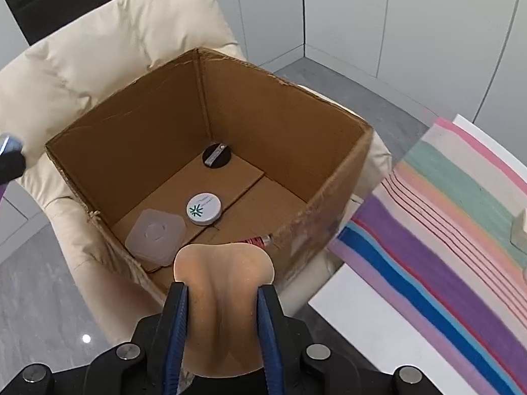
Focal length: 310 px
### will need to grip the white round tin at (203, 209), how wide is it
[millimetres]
59

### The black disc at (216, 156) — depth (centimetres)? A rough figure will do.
56

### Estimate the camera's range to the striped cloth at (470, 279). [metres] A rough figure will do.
0.34

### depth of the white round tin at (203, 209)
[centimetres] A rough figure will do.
50

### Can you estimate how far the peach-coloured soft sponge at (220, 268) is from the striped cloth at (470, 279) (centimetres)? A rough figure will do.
44

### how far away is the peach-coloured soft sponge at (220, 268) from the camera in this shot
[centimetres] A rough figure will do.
13

